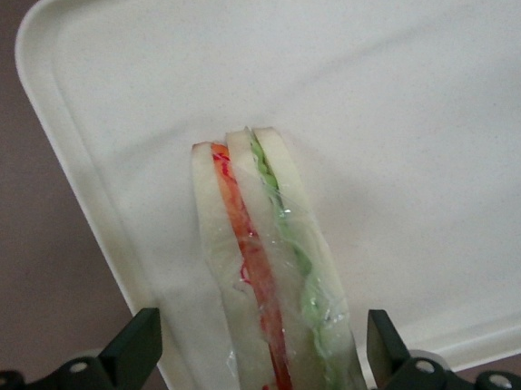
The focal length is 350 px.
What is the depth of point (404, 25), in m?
0.18
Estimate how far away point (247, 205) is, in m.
0.16
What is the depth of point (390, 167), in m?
0.20
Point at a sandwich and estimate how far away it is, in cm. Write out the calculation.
Pixel: (271, 280)
Endpoints: (219, 291), (332, 261)
Size in pixels = sqrt((332 - 219)^2 + (291 - 261)^2) = 117 px
Actual size ≈ 4.8 cm
Distance from the camera = focal length * actual size / size in pixels = 350 * 4.8 / 117 = 14.4 cm
